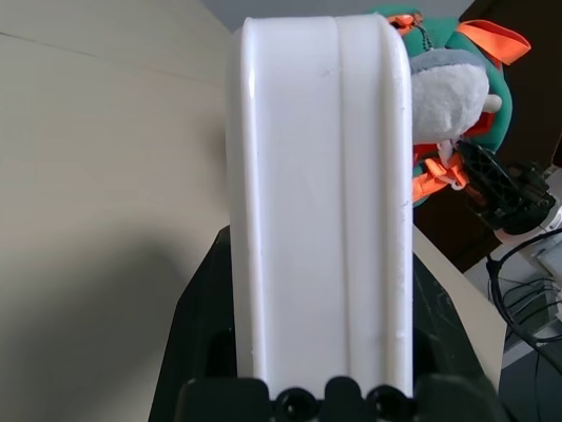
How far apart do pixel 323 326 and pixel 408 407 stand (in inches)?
0.69

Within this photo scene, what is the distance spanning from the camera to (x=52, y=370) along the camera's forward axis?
209 millimetres

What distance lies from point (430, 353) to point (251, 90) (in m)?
0.055

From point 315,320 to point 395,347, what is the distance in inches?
0.56

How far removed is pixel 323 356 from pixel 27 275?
8.87 inches

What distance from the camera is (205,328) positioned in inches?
3.05

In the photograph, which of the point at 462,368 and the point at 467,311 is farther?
the point at 467,311

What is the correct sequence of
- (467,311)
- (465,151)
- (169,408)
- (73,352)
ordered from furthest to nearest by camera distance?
(467,311)
(465,151)
(73,352)
(169,408)

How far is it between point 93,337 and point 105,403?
0.128 ft

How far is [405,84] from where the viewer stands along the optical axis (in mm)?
69

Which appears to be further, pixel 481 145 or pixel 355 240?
pixel 481 145

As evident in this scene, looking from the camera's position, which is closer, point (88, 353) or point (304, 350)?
point (304, 350)

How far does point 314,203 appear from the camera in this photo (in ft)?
0.225

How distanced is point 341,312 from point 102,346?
0.690 ft

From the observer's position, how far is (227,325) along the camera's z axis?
0.078 metres

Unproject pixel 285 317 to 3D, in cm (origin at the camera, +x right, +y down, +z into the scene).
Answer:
(0.1, 1.8, 7.0)

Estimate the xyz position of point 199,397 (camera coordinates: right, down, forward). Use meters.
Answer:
(-0.012, 0.028, 0.062)

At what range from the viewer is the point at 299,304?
0.228 feet

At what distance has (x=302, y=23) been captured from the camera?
7.0 cm

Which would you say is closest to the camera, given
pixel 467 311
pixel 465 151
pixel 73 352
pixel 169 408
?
pixel 169 408

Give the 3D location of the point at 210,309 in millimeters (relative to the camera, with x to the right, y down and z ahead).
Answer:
(-14, 19, 82)

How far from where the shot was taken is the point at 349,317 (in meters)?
0.070

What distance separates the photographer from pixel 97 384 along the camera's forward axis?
22.0cm
